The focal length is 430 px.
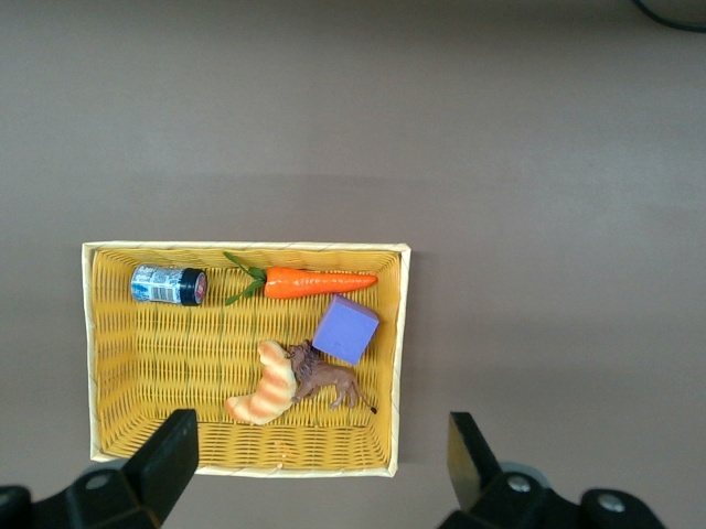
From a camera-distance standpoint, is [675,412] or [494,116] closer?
[494,116]

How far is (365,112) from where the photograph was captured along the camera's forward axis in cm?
55.1

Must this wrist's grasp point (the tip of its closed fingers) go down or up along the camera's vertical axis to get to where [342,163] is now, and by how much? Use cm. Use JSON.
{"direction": "up", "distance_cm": 19.3}

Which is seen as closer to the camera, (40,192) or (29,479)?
(40,192)

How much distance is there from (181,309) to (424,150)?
0.39 metres

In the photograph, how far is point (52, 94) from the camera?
1.801ft

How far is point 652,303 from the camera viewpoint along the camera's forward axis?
22.57 inches

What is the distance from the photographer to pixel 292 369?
55.2 cm

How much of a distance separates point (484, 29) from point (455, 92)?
8.7 centimetres

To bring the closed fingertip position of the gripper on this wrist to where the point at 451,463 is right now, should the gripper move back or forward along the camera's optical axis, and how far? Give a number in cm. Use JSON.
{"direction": "back", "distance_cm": 2.2}

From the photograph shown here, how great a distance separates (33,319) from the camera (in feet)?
1.89

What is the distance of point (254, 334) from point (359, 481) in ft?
0.83

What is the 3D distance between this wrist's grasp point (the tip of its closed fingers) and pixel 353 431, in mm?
445

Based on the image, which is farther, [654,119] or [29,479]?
[29,479]

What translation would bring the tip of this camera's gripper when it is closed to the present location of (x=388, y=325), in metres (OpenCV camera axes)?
(0.052, 0.015, 0.371)

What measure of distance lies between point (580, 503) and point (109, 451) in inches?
23.49

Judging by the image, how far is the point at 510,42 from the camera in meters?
0.54

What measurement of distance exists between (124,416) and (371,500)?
35.8 cm

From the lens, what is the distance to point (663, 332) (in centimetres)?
57.7

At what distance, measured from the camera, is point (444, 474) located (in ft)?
1.95

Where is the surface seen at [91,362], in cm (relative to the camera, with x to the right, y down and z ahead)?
(-32.5, 11.8, 51.9)

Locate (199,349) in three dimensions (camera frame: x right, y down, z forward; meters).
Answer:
(-0.213, 0.114, 0.578)

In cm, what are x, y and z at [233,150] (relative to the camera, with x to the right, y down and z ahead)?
(-16.0, -15.1, 55.5)

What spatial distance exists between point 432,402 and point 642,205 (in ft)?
1.26

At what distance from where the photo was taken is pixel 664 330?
577 millimetres
